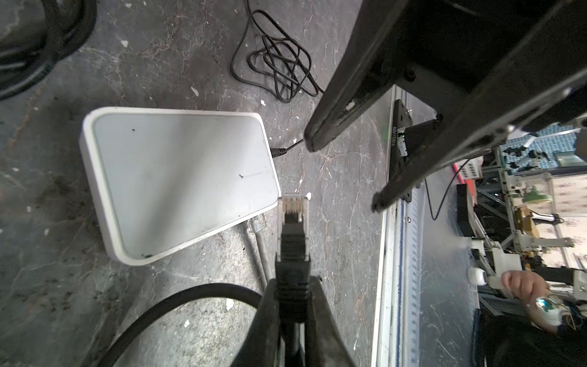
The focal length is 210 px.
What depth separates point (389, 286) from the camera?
30.2cm

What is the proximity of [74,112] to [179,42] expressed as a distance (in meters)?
0.081

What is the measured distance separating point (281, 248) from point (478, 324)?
2.471ft

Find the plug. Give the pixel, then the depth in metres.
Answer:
(293,215), 0.079 metres

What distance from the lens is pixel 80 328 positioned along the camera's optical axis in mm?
102

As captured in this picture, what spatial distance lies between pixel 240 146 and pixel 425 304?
0.407 meters

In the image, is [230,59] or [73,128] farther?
[230,59]

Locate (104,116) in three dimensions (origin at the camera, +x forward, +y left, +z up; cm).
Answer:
(9.3, 8.5, 2.8)

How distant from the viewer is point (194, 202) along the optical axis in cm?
11.8

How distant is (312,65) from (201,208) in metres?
0.220

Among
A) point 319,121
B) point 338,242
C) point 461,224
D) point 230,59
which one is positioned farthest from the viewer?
point 461,224

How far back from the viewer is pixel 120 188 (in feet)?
0.308

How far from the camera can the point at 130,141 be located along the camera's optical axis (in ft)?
0.326

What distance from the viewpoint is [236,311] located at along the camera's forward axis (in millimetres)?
153

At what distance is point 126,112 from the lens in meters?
0.100

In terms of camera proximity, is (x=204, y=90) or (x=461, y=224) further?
(x=461, y=224)

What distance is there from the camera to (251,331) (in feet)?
0.209

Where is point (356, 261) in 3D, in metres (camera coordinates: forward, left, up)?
(0.260, -0.076, -0.087)

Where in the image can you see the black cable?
[221,289]

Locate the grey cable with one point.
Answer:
[263, 251]

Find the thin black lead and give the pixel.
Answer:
(279, 151)

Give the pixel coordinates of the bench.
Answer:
[335,254]
